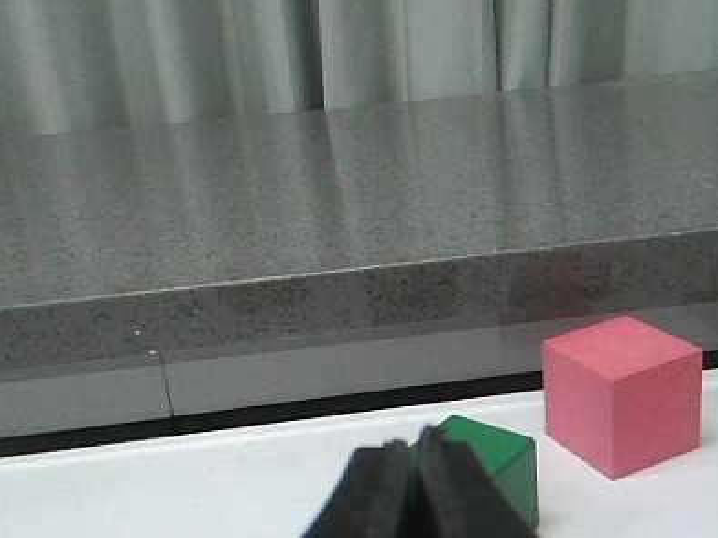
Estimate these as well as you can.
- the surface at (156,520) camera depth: 47.9 cm
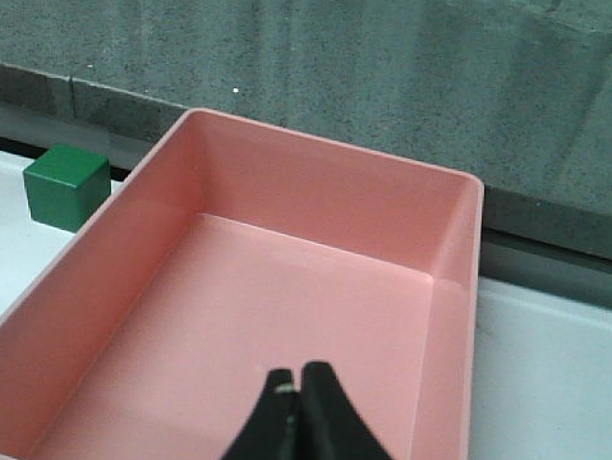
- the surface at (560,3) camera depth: 90.1 cm
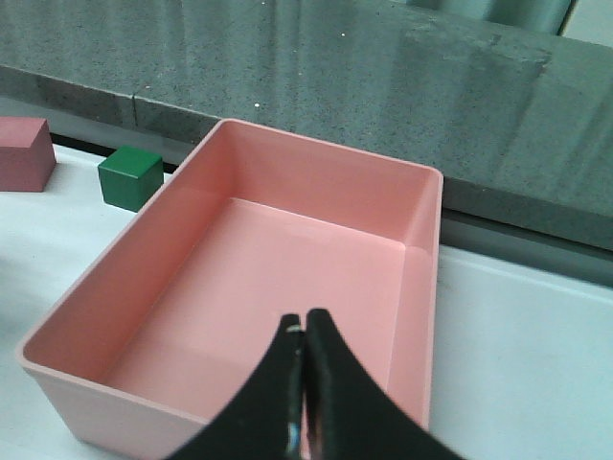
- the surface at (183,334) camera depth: 40.5 cm
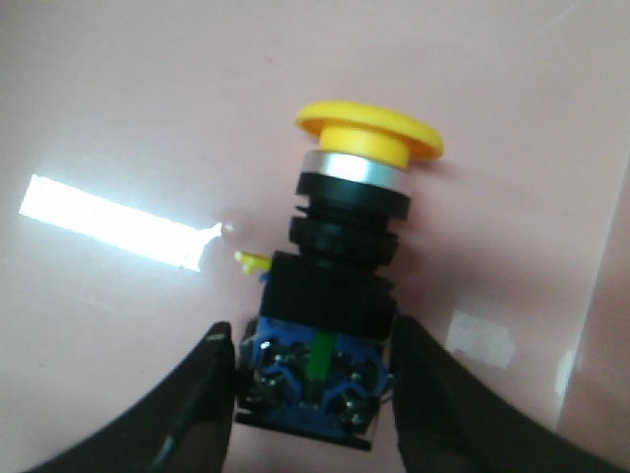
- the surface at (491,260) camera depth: 15.1 cm
